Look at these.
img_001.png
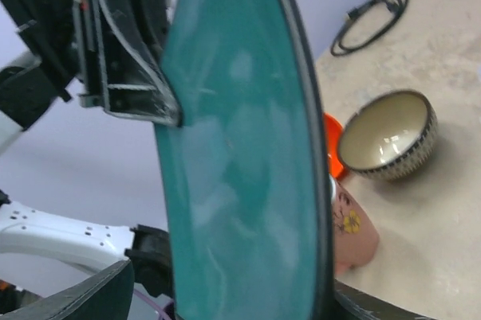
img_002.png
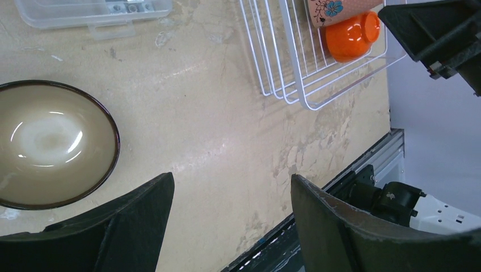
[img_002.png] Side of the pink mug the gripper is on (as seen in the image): left
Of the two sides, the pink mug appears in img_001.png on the right.
